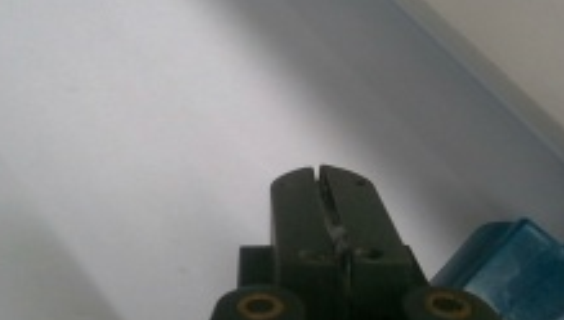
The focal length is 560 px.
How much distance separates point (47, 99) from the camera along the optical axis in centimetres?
18.0

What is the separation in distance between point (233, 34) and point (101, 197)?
0.219 feet

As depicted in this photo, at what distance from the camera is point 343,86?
0.175m

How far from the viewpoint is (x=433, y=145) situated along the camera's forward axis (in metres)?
0.167

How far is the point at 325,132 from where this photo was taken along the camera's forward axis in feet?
0.559

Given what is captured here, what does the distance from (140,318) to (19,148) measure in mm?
68

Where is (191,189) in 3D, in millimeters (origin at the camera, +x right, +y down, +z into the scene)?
(-27, 9, 167)

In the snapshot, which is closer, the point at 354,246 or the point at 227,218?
the point at 354,246

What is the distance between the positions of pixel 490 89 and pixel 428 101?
18 mm

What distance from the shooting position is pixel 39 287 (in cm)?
15.9

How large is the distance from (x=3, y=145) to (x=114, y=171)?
0.125 feet

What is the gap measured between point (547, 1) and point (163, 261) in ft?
0.442

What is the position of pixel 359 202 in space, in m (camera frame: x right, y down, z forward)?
(0.013, 0.007, 0.097)

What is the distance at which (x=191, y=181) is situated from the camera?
16.8 centimetres

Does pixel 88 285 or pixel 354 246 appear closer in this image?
pixel 354 246

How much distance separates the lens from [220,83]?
0.178 metres

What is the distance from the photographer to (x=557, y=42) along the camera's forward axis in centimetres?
16.2

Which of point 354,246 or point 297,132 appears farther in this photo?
point 297,132

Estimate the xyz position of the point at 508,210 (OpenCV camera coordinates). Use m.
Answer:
(0.064, 0.014, 0.159)

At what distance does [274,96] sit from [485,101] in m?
0.064

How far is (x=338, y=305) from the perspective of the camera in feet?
0.258
